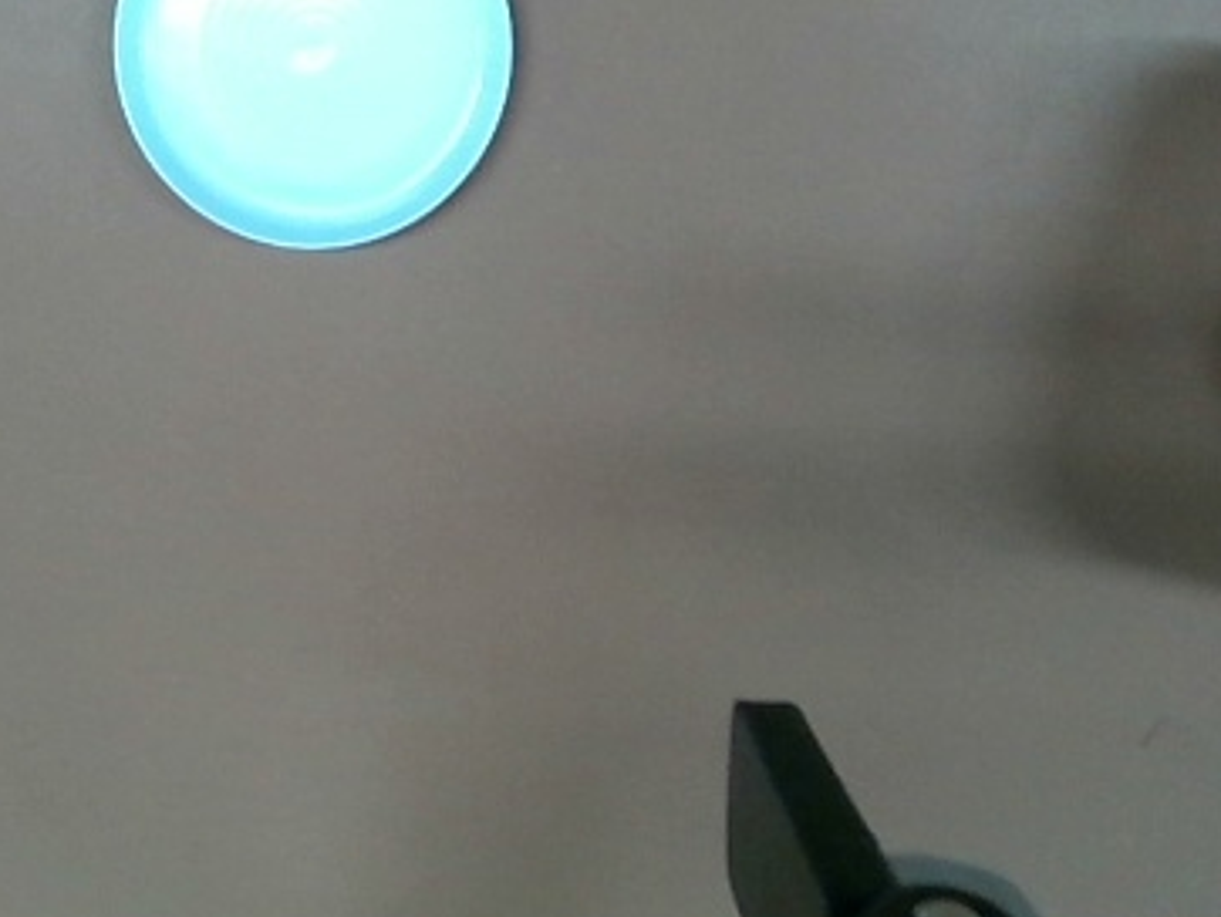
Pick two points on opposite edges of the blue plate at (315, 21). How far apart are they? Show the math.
Actual span ≈ 18.4 cm
Opposite edges: (116, 47), (510, 47)
Span in pixels = 510 − 116 = 394 px
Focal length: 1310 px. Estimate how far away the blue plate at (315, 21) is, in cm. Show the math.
Distance = focal length × actual span / span in pixels = 1310 × 18.4 / 394 = 61.2 cm
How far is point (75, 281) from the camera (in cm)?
64.4
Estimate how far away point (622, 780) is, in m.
0.669
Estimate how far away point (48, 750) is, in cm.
68.2
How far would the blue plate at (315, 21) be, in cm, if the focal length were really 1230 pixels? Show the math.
Distance = focal length × actual span / span in pixels = 1230 × 18.4 / 394 = 57.4 cm
